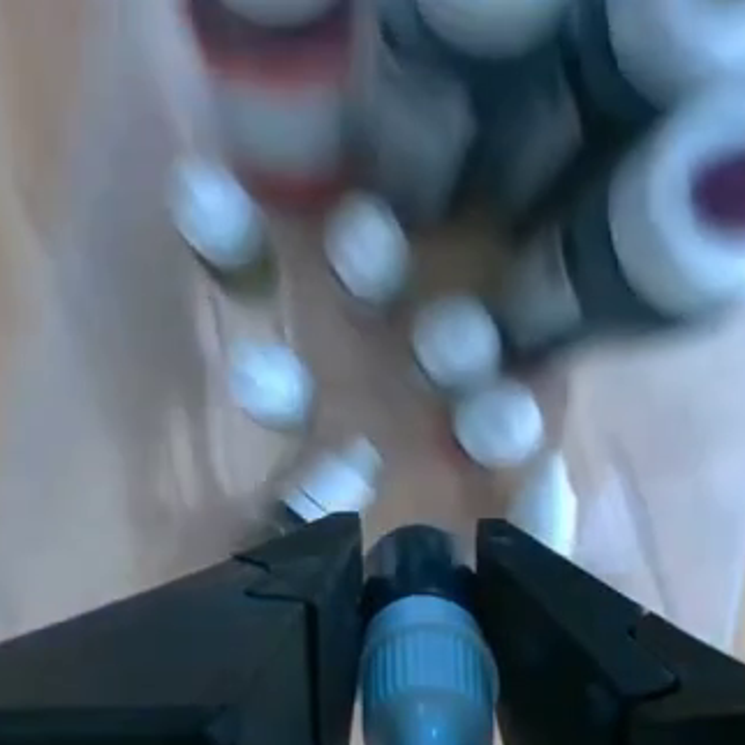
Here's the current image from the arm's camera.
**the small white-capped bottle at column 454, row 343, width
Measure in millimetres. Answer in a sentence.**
The real-world width of the small white-capped bottle at column 454, row 343 is close to 19 mm.

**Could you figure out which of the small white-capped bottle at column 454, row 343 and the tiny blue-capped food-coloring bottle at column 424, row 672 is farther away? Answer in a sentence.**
Between the small white-capped bottle at column 454, row 343 and the tiny blue-capped food-coloring bottle at column 424, row 672, the more distant from the lens is the small white-capped bottle.

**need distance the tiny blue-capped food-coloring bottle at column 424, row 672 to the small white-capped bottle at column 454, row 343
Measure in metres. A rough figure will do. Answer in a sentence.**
The distance separating the tiny blue-capped food-coloring bottle at column 424, row 672 and the small white-capped bottle at column 454, row 343 is roughly 0.10 m.

